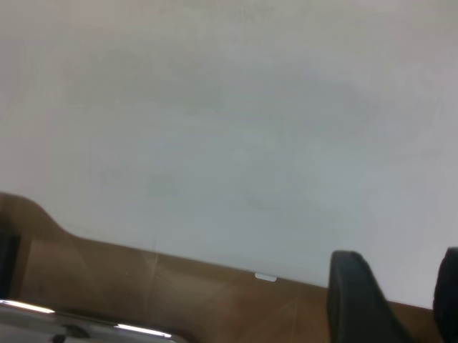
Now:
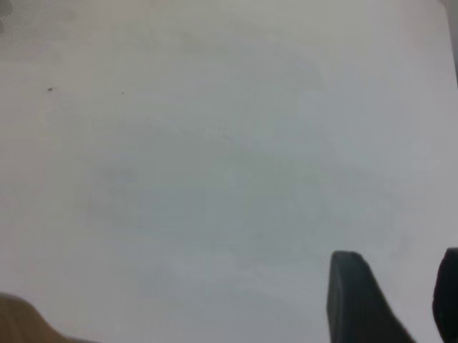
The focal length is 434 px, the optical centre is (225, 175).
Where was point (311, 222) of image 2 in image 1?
[338, 116]
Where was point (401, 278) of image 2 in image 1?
[433, 177]
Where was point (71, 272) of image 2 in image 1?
[78, 172]
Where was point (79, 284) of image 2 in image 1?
[87, 184]
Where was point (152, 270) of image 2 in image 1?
[163, 170]
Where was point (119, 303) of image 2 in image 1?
[131, 204]
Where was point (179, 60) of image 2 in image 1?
out of view
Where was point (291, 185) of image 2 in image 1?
[318, 72]
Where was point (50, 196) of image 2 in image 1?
[47, 88]
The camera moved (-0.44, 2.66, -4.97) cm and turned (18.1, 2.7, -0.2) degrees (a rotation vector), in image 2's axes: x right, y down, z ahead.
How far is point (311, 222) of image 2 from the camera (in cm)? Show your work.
In image 1: (338, 116)
Lens distortion: small
Without the rotation = (338, 116) rotated by (-18.1, -2.7, 0.2) degrees = (317, 255)
Disparity in y = 255 - 222 = 33 px
Pixels from centre = 255 - 175 = 80 px
Depth = (focal length · move down - pixels from centre · move ahead) / disparity = (434 · 2.66 - 80 · (-4.97)) / 33 = (1154.44 - (-397.6)) / 33 = 1552.04 / 33 = 47.0 cm
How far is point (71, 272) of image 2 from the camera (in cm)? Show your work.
In image 1: (78, 172)
Lens distortion: small
Without the rotation = (78, 172) rotated by (-18.1, -2.7, 0.2) degrees = (46, 314)
Disparity in y = 314 - 272 = 42 px
Pixels from centre = 314 - 175 = 139 px
Depth = (focal length · move down - pixels from centre · move ahead) / disparity = (434 · 2.66 - 139 · (-4.97)) / 42 = (1154.44 - (-690.83)) / 42 = 1845.27 / 42 = 43.9 cm
